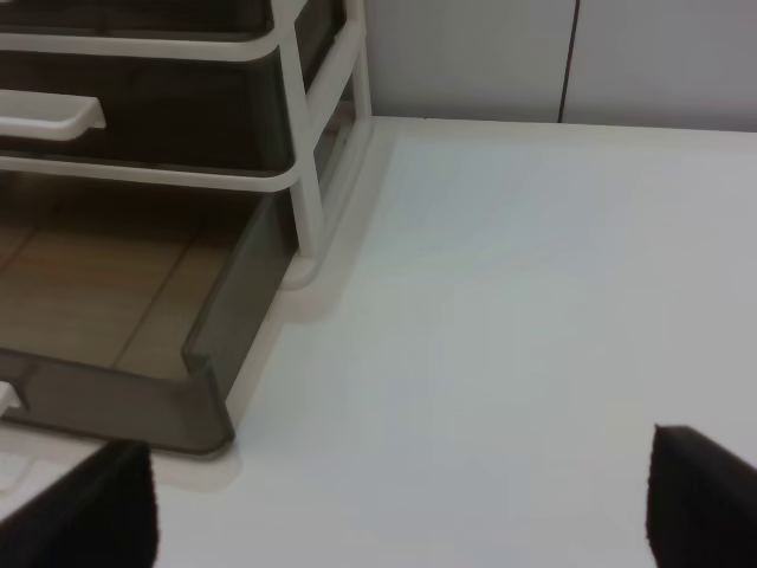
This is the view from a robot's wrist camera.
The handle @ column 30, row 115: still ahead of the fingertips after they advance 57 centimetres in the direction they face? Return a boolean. false
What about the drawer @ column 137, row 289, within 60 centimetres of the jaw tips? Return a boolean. true
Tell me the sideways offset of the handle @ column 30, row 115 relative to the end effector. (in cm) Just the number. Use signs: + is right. -19
